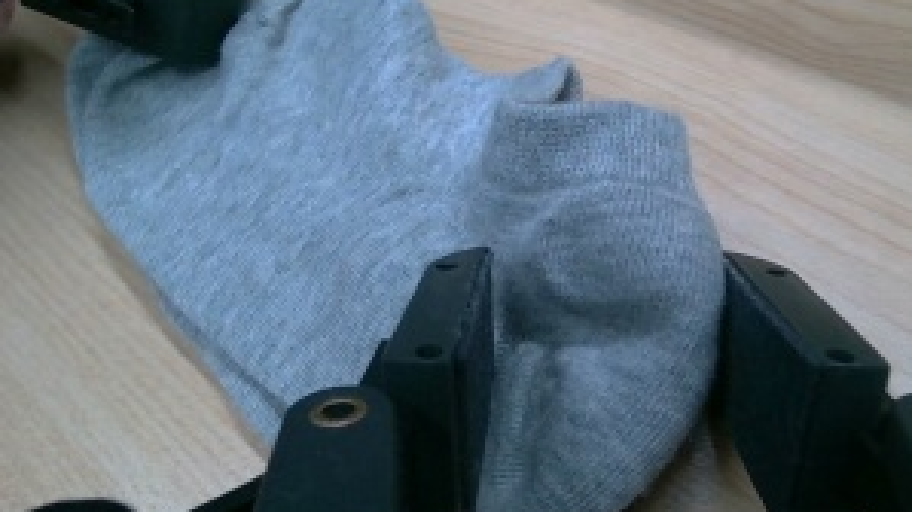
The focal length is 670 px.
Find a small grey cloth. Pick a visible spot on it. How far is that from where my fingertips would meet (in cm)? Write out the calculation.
Where the fingertips would meet: pixel (600, 321), depth ≈ 11.2 cm
Small grey cloth: pixel (300, 169), depth ≈ 12.4 cm
Forward = object depth − fingertip depth = 12.4 − 11.2 = 1.2 cm
Right of the fingertips ≈ -5.5 cm
Down from the fingertips ≈ -2.8 cm
Total distance = √(forward² + right² + down²) = √(1.2² + (-5.5)² + (-2.8)²) = 6.3 cm
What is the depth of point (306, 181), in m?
0.121
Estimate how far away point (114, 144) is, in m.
0.146
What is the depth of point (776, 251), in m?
0.121
